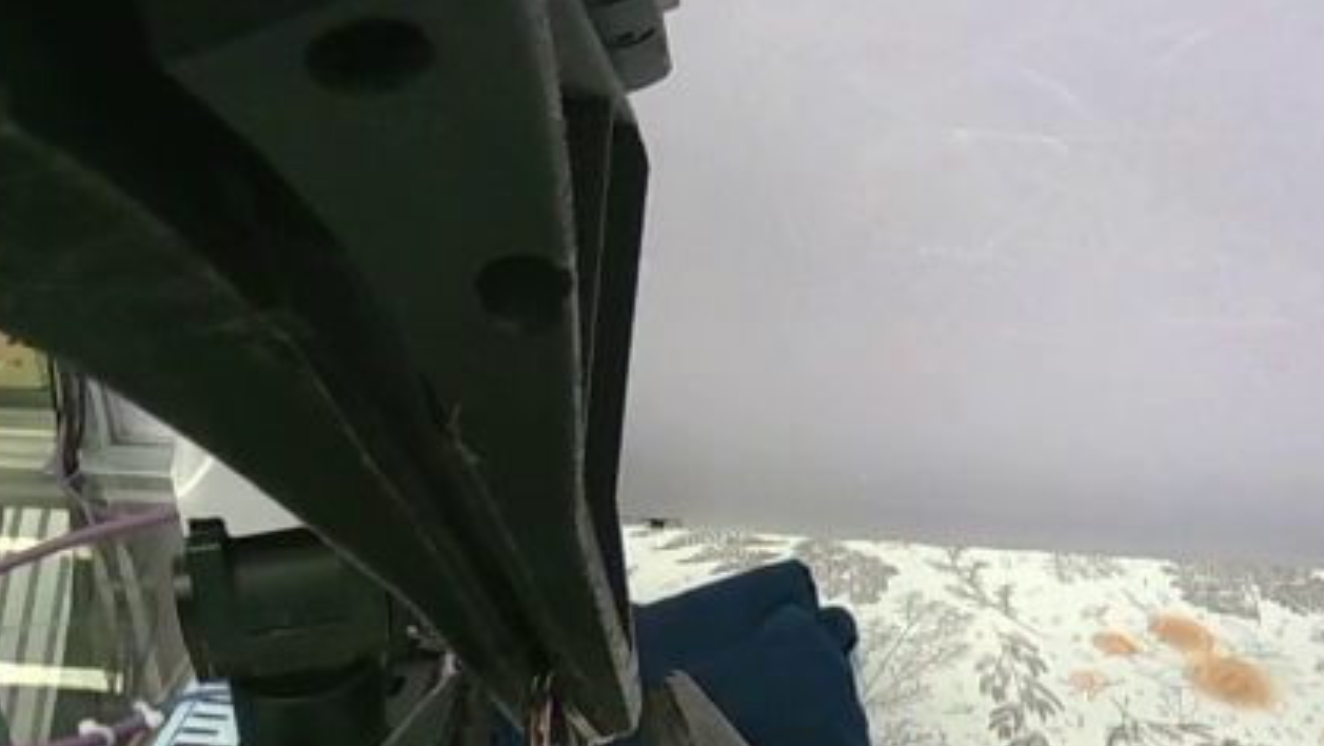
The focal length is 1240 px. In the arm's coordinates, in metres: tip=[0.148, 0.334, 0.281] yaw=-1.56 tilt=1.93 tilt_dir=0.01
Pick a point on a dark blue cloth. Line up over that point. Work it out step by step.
Dark blue cloth: at (756, 636)
Spot straight below the gripper: (567, 693)
Gap right in the image ≈ 0.077 m
Gap up in the image ≈ 0.331 m
Image right, in the arm's axes = (cos(yaw), sin(yaw)) = (cos(-1.56), sin(-1.56)) = (0.011, -1.000)
Image up, in the arm's axes = (-sin(yaw), cos(yaw)) = (1.000, 0.011)
Move = gap right × image right + gap up × image up = 0.077 × (0.011, -1.000) + 0.331 × (1.000, 0.011) = (0.332, -0.073) m
Goal = tip + move = (0.148, 0.334) + (0.332, -0.073) = (0.480, 0.261) m
Distance to move = √(0.332² + (-0.073)²) = 0.340 m
Lined up before moving (within 0.02 m)? 0.340 ≥ 0.02, so no
